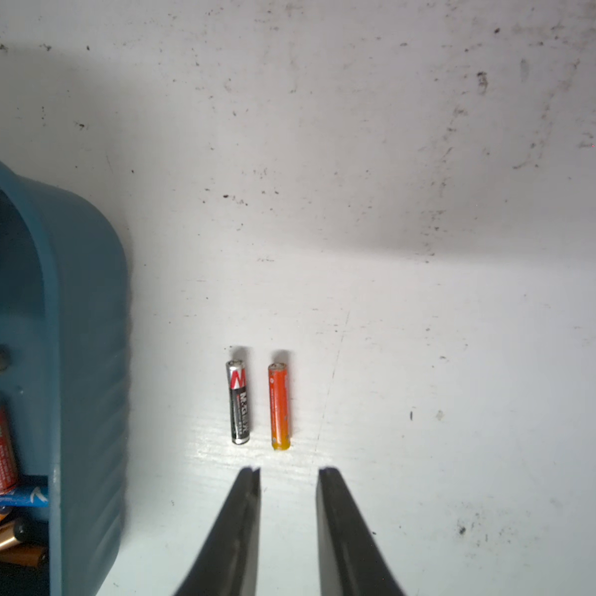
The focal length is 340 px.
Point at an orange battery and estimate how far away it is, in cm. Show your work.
Pixel: (277, 369)
Edges: (277, 363), (281, 449)
Span in pixels = √((281 − 277)² + (449 − 363)²) = 86 px
Physical span ≈ 4.4 cm
Distance = focal length × physical span ÷ span in pixels = 340 × 4.4 ÷ 86 = 17.4 cm
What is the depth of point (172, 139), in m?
0.171
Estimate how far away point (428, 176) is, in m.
0.160
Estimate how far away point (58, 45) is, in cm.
17.2
